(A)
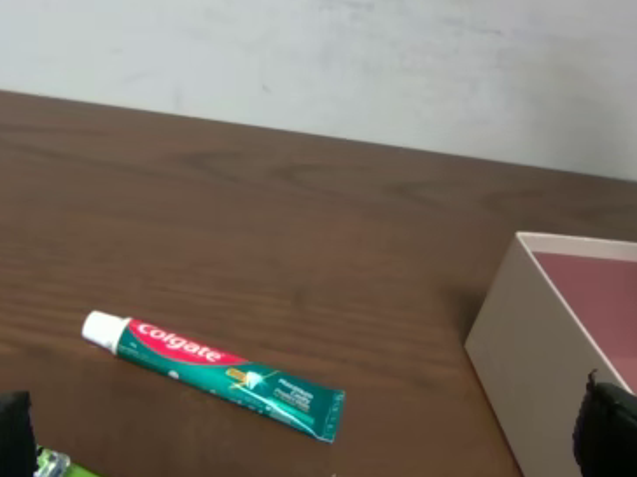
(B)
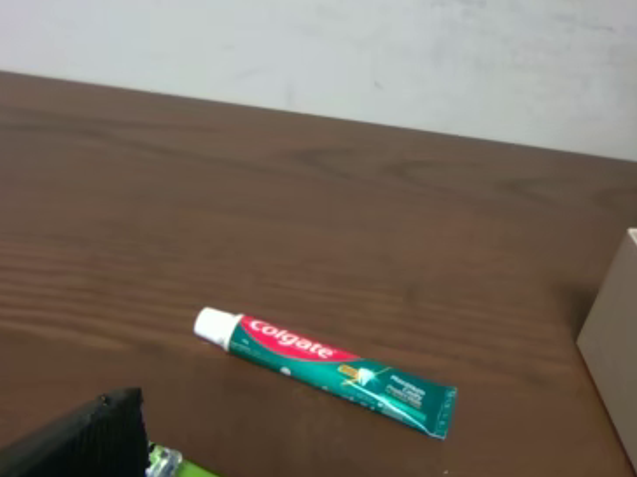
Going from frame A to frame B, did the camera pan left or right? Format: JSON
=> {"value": "left"}
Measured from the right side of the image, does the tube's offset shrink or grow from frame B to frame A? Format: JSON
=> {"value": "grow"}
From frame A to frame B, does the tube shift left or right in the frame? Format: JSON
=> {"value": "right"}
